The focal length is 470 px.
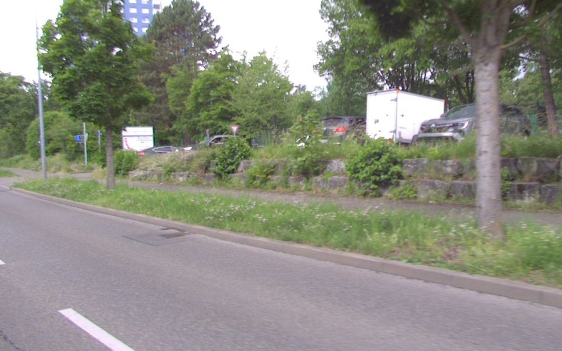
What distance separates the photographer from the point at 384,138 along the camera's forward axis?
15.1m

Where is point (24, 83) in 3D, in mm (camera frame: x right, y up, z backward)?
(-37175, 13248, -73714)

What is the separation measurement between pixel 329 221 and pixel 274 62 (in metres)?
39.9

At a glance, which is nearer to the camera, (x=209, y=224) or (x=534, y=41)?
(x=534, y=41)

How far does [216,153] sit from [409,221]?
14.4 metres

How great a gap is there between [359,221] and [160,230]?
485cm

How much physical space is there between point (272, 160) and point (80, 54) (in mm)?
7209

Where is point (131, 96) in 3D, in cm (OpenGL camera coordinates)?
(-524, 272, -1733)

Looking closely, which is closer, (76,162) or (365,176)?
(365,176)

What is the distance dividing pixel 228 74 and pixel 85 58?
34471 millimetres

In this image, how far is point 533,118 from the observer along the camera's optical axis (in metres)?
10.6

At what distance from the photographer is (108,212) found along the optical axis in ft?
44.5

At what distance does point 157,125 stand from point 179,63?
7724 millimetres

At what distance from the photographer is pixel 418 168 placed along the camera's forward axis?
1165cm

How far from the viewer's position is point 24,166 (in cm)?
5574

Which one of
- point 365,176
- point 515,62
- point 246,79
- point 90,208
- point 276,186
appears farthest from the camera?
point 246,79

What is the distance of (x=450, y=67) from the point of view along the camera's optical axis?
29184 mm

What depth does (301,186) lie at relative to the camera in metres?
14.9

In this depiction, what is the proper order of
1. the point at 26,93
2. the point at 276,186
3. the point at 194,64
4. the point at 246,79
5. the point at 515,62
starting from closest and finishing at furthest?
the point at 276,186
the point at 515,62
the point at 246,79
the point at 194,64
the point at 26,93

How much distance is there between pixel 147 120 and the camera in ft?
198

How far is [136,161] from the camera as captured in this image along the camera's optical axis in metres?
27.4

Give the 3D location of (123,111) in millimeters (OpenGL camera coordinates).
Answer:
(-5794, 2326, -18260)

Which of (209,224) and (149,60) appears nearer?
(209,224)
